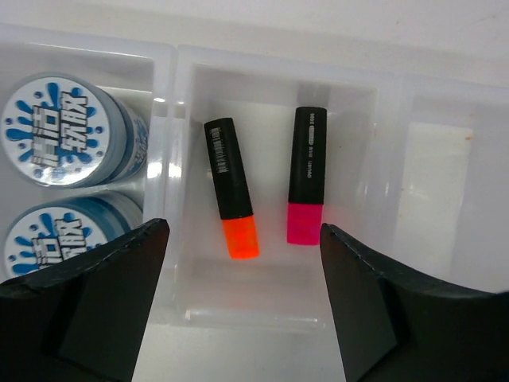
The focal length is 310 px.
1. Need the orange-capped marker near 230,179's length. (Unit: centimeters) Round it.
10 cm.
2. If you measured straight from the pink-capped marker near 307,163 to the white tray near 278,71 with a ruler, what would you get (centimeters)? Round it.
8 cm.
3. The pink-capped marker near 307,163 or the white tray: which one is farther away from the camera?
The pink-capped marker.
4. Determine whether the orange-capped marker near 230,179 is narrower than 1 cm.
No.
